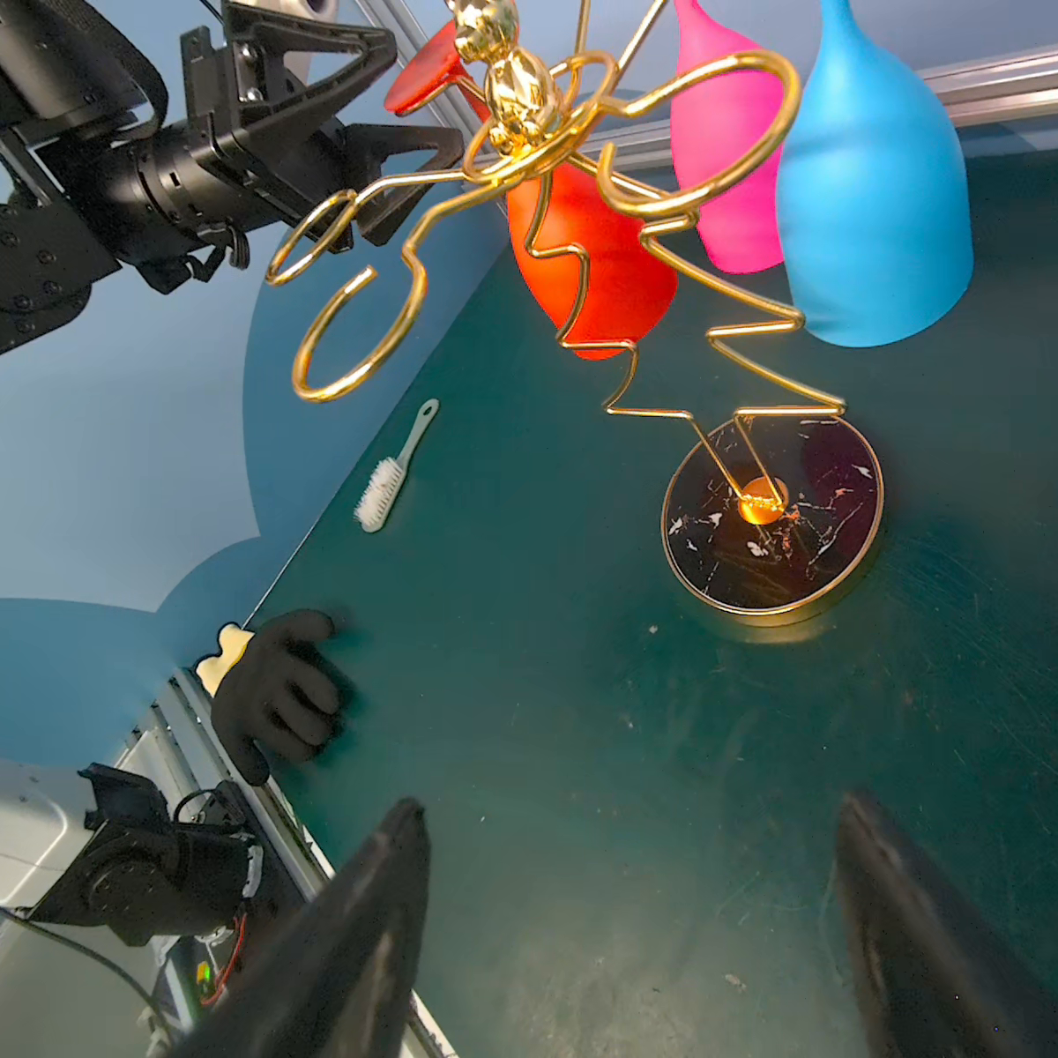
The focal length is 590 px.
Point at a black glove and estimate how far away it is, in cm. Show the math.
Pixel: (275, 699)
Edge pixels: (214, 727), (325, 672)
Span in the image = √((325 − 214)² + (727 − 672)²) = 124 px
Actual span ≈ 12.3 cm
Distance = focal length × actual span / span in the image = 590 × 12.3 / 124 = 58.5 cm
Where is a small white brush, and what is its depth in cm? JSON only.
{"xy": [393, 468], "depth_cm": 68.6}
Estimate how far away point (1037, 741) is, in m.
0.29
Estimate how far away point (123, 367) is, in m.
0.62
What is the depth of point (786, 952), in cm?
30.2
